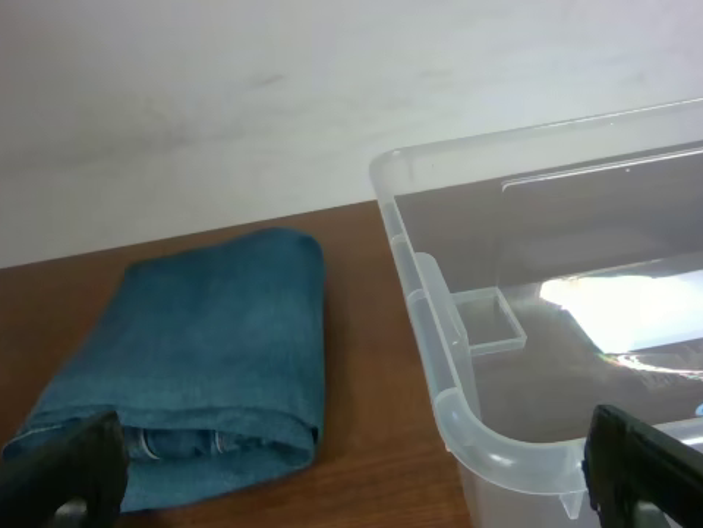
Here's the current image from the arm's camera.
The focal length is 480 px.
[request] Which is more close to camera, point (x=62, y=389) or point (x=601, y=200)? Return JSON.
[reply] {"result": "point (x=62, y=389)"}
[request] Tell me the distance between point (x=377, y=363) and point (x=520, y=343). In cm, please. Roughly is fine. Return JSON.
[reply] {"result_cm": 11}
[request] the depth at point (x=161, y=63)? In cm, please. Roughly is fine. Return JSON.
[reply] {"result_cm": 54}
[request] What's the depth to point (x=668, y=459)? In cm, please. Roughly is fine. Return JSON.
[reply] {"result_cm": 7}
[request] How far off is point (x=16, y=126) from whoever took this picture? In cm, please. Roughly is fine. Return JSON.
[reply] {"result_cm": 56}
